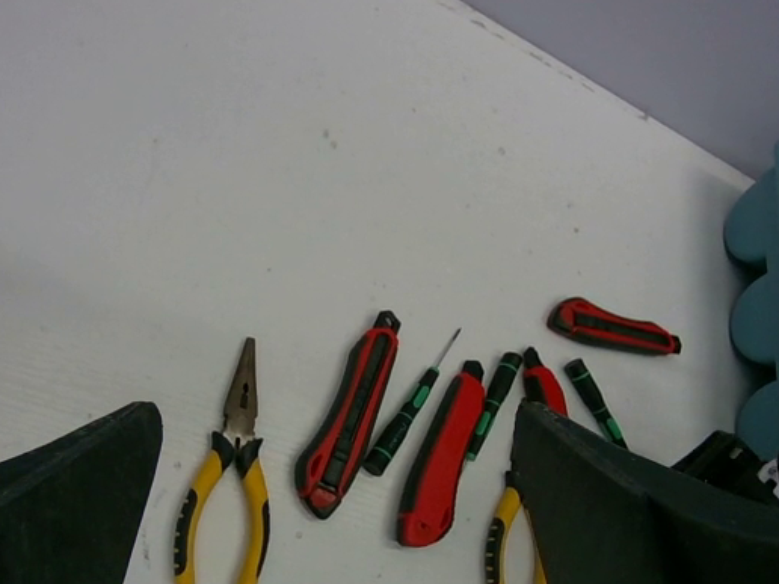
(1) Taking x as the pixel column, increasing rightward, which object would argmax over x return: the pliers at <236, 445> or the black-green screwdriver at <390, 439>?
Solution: The black-green screwdriver.
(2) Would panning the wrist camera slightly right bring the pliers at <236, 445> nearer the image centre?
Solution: No.
